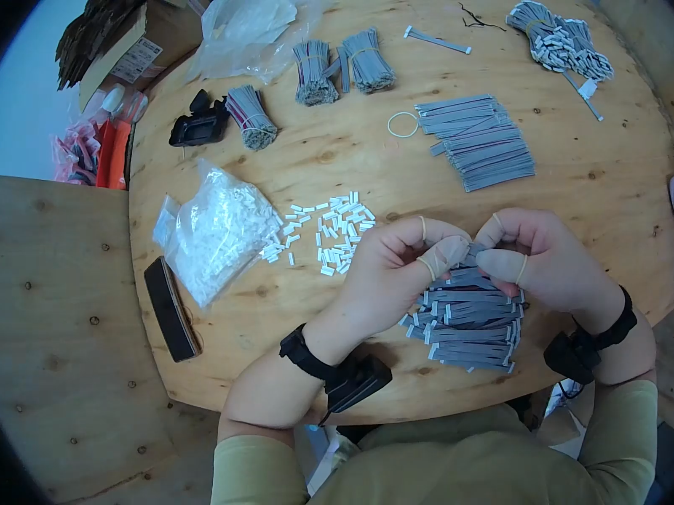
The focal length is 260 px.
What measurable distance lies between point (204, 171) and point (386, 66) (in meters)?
0.237

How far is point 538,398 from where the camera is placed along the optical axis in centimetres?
54.7

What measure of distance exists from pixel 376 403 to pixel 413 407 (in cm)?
4.4

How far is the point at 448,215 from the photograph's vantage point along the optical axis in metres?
0.236

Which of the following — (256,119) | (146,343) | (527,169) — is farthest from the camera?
(146,343)

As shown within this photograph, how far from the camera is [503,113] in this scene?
205 millimetres

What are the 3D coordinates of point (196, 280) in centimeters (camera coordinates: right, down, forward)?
(-17.2, 3.4, 28.3)

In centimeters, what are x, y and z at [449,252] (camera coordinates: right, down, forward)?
(7.9, 0.0, 17.1)

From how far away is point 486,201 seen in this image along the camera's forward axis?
22.2 cm

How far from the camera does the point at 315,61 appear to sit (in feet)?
0.775

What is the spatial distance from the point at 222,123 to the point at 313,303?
0.279 m

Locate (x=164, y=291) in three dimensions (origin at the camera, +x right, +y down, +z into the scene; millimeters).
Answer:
(-269, 62, 333)

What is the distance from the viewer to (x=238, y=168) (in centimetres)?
30.5

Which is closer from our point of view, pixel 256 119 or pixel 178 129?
pixel 256 119

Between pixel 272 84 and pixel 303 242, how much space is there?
22.8 cm

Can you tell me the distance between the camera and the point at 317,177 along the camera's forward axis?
0.899 feet

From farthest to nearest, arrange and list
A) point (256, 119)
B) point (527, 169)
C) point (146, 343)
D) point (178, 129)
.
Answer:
point (146, 343) → point (178, 129) → point (256, 119) → point (527, 169)

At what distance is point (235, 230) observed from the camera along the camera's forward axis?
0.880ft

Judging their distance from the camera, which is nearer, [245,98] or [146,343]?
[245,98]

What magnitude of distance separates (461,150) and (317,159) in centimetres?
15.4

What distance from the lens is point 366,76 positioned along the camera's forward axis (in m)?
0.224

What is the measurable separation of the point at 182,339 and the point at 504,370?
1.402ft

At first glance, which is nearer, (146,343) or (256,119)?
(256,119)
